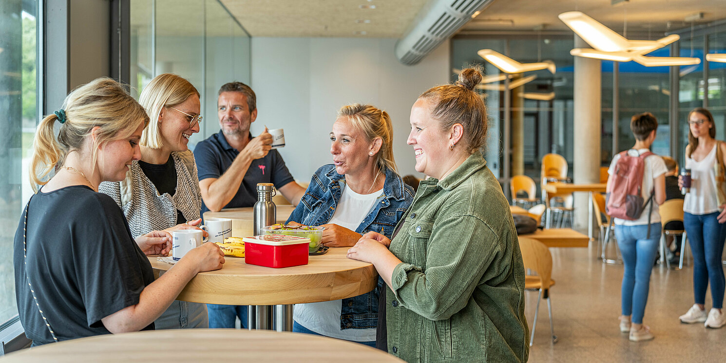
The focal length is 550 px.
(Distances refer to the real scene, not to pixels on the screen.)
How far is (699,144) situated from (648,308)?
148cm

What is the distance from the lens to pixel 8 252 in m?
2.48

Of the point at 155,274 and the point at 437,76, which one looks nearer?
the point at 155,274

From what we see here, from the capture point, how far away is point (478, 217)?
145 centimetres

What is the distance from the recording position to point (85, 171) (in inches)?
57.5

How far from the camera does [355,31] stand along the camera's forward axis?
9.52 metres

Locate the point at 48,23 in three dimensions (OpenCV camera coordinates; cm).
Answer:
(-147, -74, 257)

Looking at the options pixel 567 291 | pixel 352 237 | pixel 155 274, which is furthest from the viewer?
pixel 567 291

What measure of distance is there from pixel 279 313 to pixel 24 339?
4.05 feet

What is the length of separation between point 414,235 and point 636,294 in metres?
3.09

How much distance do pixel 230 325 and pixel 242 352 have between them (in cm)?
214

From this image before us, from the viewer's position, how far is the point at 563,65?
33.8 ft

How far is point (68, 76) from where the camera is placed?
8.49 feet

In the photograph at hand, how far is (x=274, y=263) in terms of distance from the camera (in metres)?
1.56

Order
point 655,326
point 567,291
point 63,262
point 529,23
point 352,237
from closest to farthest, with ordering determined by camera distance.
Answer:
point 63,262 < point 352,237 < point 655,326 < point 567,291 < point 529,23

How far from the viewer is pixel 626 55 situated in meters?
6.64

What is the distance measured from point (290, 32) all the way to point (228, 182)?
23.8 feet

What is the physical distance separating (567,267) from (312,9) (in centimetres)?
490

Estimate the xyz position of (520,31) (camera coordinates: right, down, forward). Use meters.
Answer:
(2.93, -2.80, 10.25)

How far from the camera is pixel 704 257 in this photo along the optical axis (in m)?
4.41

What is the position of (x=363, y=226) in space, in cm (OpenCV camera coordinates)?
(0, 18, 213)

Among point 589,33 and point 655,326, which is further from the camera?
point 589,33

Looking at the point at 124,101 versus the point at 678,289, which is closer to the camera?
the point at 124,101
